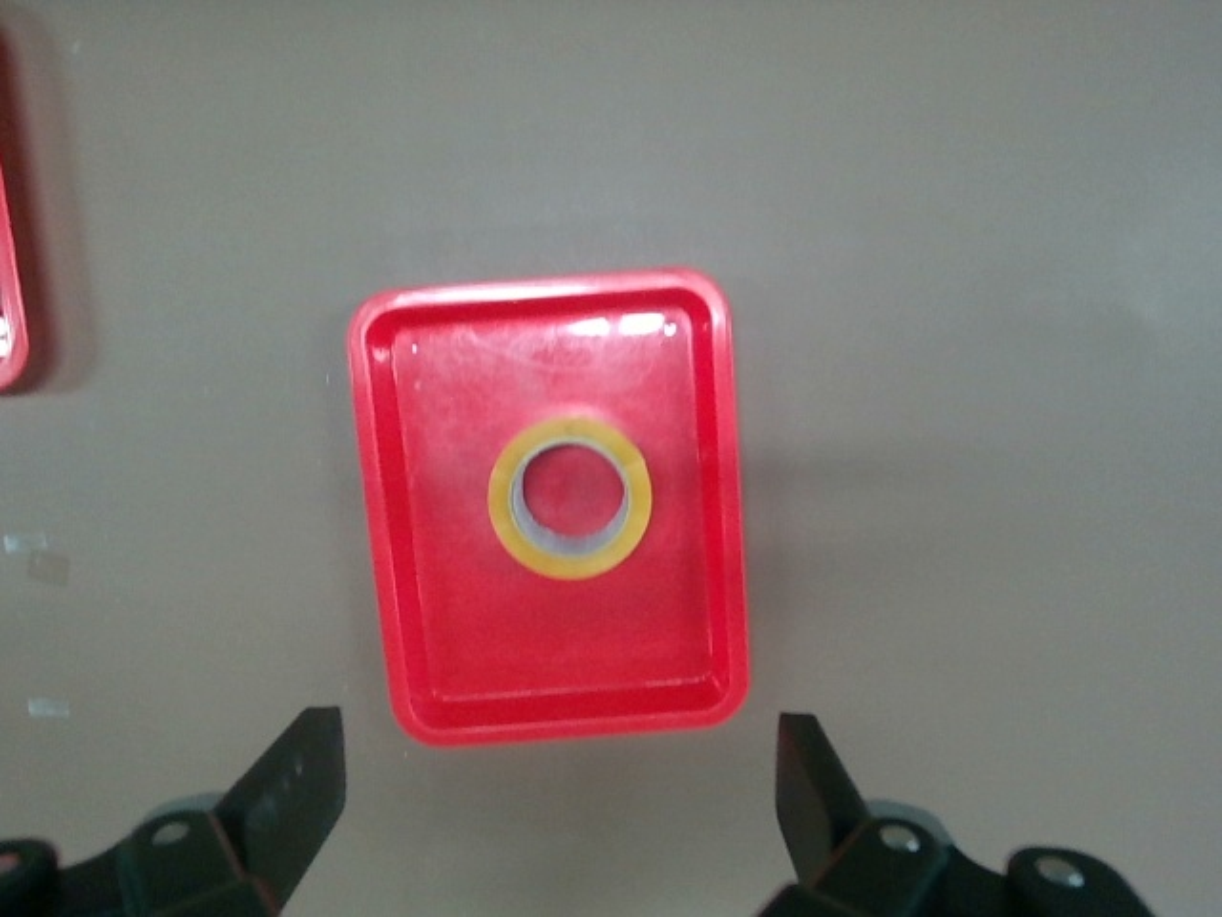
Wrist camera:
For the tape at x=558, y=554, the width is 11.3 cm.
